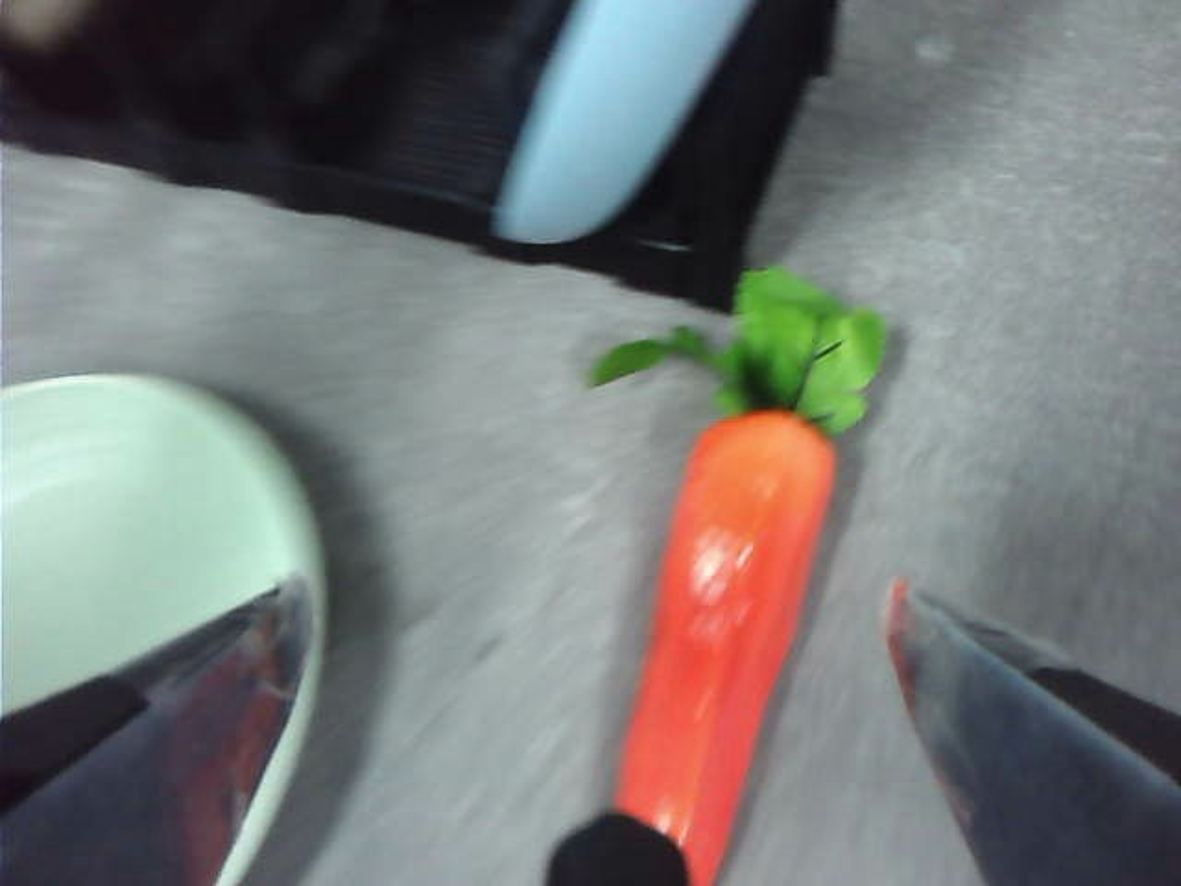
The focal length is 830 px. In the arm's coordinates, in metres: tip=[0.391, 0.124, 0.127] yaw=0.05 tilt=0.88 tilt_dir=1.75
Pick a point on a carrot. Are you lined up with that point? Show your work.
Carrot: at (737, 611)
Spot straight below the gripper: (649, 697)
Error right in the picture ≈ 0.022 m
Error up in the picture ≈ 0.018 m
Picture right, in the arm's axes = (cos(yaw), sin(yaw)) = (cos(0.05), sin(0.05)) = (0.999, 0.050)
Picture up, in the arm's axes = (-sin(yaw), cos(yaw)) = (-0.050, 0.999)
Move = error right × picture right + error up × picture up = 0.022 × (0.999, 0.050) + 0.018 × (-0.050, 0.999) = (0.021, 0.019) m
Target = tip + move = (0.391, 0.124) + (0.021, 0.019) = (0.412, 0.143) m
Distance to move = √(0.021² + 0.019²) = 0.028 m
Lined up (within 0.02 m)? 0.028 ≥ 0.02, so no
